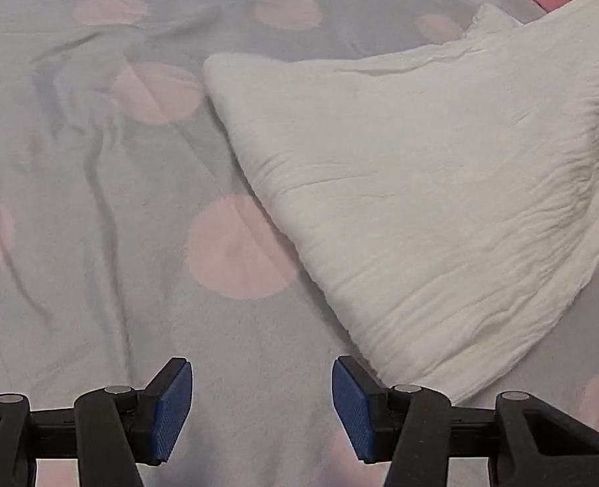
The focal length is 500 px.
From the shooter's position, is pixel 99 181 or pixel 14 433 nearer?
pixel 14 433

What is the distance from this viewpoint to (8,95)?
0.318 m

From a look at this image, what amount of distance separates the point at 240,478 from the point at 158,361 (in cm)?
7.0

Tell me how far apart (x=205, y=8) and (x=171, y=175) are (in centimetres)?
21.9

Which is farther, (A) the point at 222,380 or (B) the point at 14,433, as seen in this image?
(A) the point at 222,380

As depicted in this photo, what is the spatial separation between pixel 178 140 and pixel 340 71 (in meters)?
0.134

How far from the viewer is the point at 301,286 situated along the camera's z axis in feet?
0.907

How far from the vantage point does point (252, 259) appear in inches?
10.99

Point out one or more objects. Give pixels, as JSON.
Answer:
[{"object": "white crinkled garment", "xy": [462, 180]}]

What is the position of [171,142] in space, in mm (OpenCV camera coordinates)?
(-85, -68, 319)

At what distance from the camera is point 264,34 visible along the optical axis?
0.419m

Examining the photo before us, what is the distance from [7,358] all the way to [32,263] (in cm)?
5.8

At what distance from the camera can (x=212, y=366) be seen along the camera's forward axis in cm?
23.9

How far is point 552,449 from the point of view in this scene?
0.082 metres

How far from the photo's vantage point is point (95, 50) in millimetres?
364

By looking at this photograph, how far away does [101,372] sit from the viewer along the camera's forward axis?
22.1 centimetres

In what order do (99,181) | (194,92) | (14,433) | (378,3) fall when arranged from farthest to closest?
(378,3) > (194,92) > (99,181) > (14,433)

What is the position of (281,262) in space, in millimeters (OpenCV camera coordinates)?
(-10, 11, 283)
